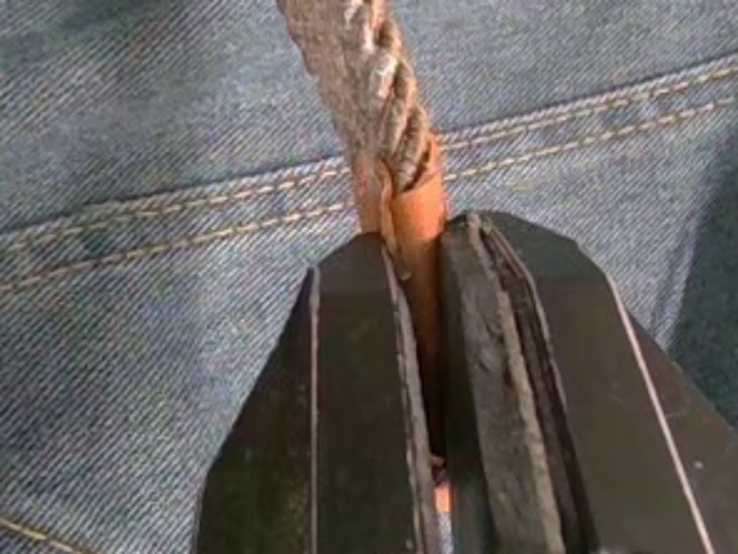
Seen from the camera, the point at (218,33) lies at a depth of 0.167 metres.
The point at (103,128) lies at roughly 0.159 metres from the camera.
Along the camera's viewing axis, the point at (592,165) is 0.203 metres out.
